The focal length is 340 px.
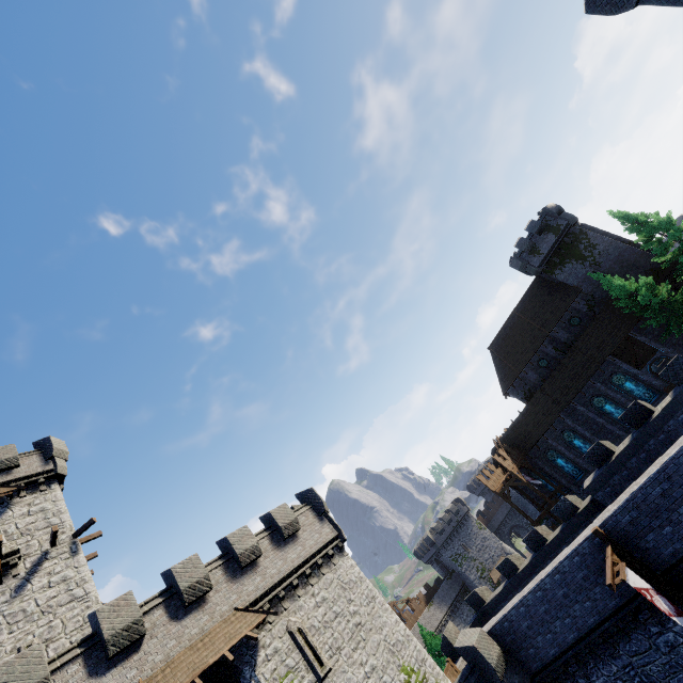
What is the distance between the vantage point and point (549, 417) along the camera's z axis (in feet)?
128

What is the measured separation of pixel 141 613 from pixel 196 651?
2.81m

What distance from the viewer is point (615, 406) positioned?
3559 centimetres

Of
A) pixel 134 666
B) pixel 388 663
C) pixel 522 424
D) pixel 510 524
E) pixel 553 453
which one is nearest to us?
pixel 134 666

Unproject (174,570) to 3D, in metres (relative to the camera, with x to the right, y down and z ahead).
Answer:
(-7.87, 10.79, 16.09)

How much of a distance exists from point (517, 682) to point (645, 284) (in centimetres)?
3196

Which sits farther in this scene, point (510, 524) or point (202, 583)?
point (510, 524)

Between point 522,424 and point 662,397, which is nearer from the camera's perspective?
point 662,397

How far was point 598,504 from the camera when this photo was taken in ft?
63.8

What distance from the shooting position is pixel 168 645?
46.5 ft

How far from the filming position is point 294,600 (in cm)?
1800

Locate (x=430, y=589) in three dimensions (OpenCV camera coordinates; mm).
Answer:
(15436, 42981, 59156)

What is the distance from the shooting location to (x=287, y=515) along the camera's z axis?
69.2ft

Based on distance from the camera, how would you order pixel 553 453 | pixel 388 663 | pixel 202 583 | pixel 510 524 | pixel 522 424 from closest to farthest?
pixel 202 583, pixel 388 663, pixel 553 453, pixel 522 424, pixel 510 524

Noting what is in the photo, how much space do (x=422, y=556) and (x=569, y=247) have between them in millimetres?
61794

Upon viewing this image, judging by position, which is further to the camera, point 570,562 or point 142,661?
point 570,562

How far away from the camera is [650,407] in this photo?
725 inches

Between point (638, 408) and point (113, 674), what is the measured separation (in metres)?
26.7

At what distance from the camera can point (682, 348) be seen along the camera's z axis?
32250 millimetres

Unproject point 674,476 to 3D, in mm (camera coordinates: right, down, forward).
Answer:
(14206, 5751, 14547)

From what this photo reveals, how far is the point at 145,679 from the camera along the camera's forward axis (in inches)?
515

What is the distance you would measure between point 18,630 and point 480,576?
2558 inches

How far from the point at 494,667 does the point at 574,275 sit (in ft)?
125
